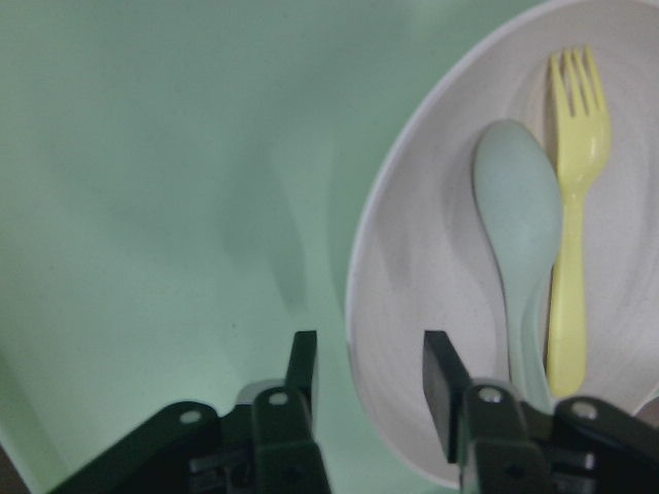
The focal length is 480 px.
The range from the camera to the fork @ (578, 95) is 17.6 centimetres.
To grasp the fork @ (578, 95), the jaws have to slide right.
Laterally, the plate @ (424, 273) lies away from the gripper tips by 2.2 centimetres right.
